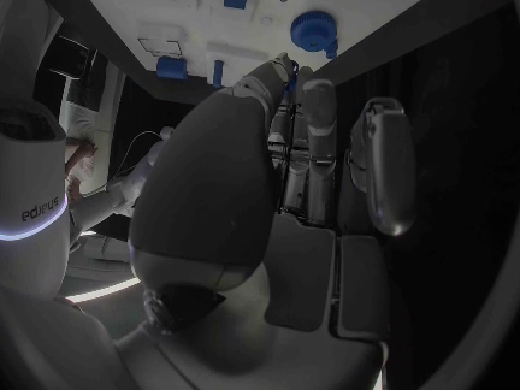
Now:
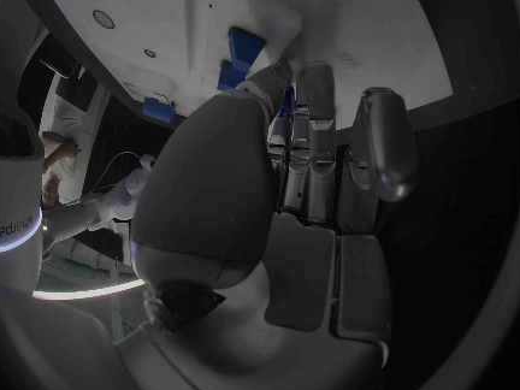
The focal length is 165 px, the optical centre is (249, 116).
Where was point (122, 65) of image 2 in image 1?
[134, 26]
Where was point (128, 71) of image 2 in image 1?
[141, 28]
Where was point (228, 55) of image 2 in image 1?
out of view
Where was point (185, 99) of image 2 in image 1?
[195, 49]
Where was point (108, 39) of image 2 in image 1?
out of view
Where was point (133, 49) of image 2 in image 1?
out of view
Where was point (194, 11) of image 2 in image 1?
out of view
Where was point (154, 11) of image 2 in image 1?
out of view
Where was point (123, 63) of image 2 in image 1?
[136, 22]
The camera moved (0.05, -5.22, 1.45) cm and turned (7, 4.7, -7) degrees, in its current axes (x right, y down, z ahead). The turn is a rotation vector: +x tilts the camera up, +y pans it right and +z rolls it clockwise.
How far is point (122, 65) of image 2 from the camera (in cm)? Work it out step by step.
Same point in image 1: (134, 26)
Lens distortion: too large to triangulate
Estimated depth ≈ 19.9 cm
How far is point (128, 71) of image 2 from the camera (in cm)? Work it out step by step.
Same point in image 1: (141, 28)
Lens distortion: too large to triangulate
Estimated depth ≈ 19.2 cm
